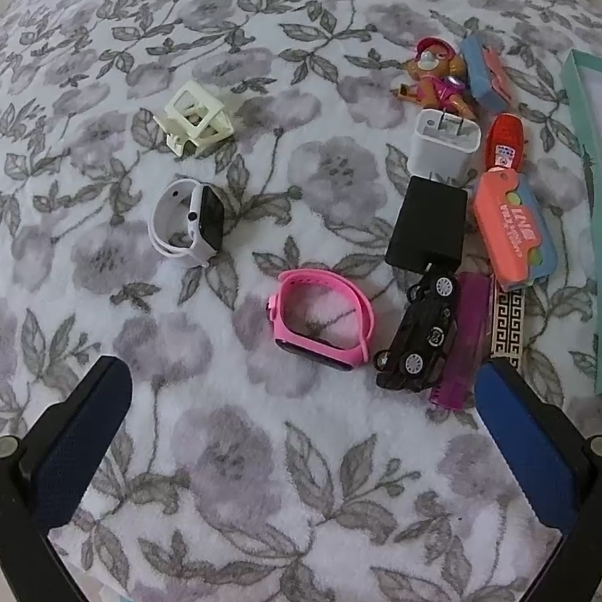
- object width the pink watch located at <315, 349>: 2.4 inches.
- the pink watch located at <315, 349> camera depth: 8.2 inches.
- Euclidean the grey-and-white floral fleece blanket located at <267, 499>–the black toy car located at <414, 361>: 4.3 inches.
